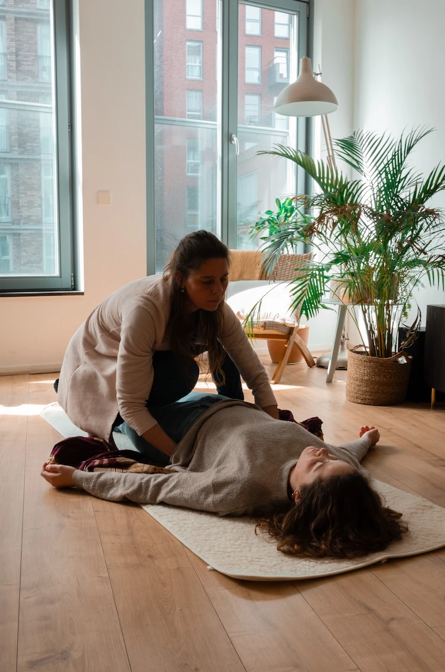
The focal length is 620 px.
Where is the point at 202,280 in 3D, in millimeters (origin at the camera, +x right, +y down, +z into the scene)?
(-62, -174, 1926)

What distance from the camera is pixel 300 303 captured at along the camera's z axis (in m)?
3.30

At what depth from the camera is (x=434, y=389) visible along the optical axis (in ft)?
10.6

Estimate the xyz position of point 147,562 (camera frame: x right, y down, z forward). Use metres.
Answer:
(-0.19, 0.57, 1.55)

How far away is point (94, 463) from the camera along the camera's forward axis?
202 cm

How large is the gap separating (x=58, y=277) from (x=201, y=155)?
55.2 inches

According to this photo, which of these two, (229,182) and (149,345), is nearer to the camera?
(149,345)

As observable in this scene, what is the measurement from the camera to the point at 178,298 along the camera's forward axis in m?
2.01

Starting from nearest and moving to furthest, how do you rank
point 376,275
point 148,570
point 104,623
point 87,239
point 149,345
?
point 104,623 → point 148,570 → point 149,345 → point 376,275 → point 87,239

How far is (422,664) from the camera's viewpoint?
1153 millimetres

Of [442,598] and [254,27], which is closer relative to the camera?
[442,598]

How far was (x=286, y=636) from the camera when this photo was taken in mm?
1236

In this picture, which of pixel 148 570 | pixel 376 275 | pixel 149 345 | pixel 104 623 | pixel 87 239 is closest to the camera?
pixel 104 623

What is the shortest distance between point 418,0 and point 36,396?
3.42 m

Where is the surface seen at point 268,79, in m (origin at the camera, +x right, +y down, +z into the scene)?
(0.36, -1.98, 4.77)

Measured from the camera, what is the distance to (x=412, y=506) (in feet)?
6.12

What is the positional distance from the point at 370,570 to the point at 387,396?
1.82 m

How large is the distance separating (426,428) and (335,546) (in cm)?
145

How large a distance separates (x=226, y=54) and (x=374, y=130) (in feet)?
4.04

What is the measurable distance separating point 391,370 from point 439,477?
1112 mm

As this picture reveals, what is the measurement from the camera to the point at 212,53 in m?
4.54

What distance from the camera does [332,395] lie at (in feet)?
11.4

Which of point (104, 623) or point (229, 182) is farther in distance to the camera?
point (229, 182)
